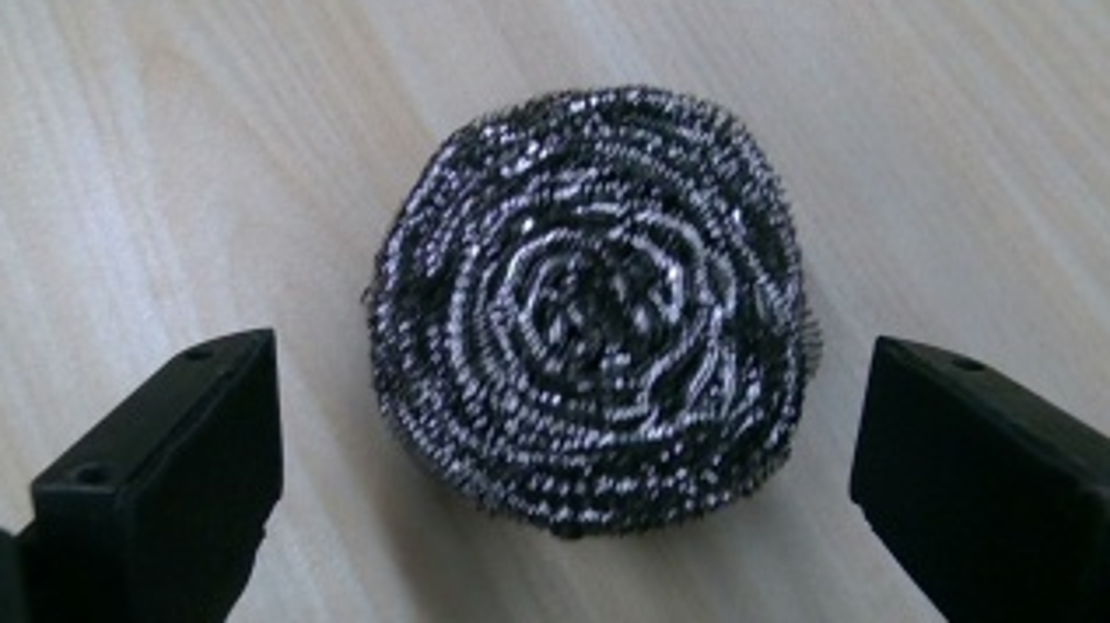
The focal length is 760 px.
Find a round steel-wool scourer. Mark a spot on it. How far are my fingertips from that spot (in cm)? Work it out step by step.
Where the fingertips would meet: at (552, 358), depth ≈ 11.2 cm
Round steel-wool scourer: at (593, 306), depth ≈ 9.1 cm
Forward = object depth − fingertip depth = 9.1 − 11.2 = -2.1 cm
Right of the fingertips ≈ 0.3 cm
Down from the fingertips ≈ -0.8 cm
Total distance = √(forward² + right² + down²) = √((-2.1)² + 0.3² + (-0.8)²) = 2.3 cm
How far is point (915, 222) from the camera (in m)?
0.129
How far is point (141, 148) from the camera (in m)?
0.136
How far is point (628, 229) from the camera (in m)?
0.092
